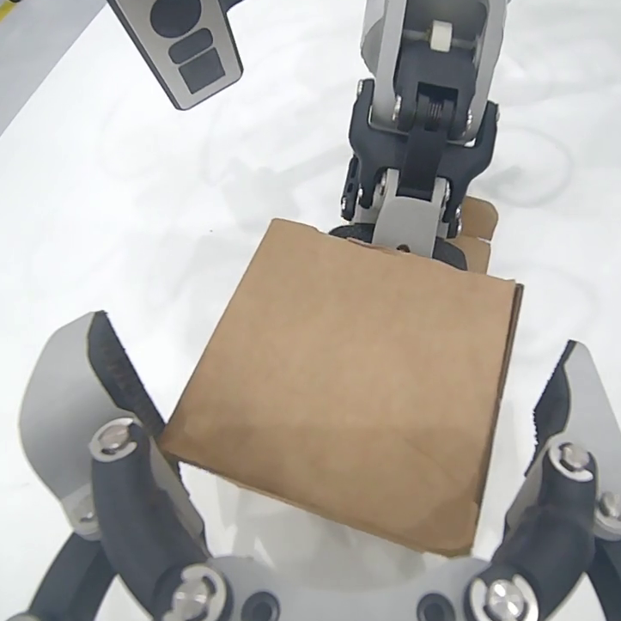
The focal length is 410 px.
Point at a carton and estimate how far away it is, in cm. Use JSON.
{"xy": [353, 389], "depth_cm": 10.6}
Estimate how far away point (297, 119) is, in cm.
28.1
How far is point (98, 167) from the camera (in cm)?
26.4
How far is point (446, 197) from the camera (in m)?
0.14
